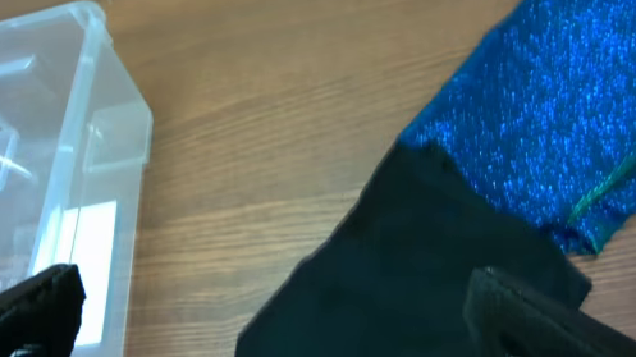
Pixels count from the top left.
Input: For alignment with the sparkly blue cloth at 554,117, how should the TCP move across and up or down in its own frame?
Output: right by 8.1 inches and down by 1.7 inches
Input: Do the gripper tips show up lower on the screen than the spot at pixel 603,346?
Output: no
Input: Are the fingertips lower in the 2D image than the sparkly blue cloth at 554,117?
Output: yes
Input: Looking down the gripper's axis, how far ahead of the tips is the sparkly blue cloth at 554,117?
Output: 8.4 inches
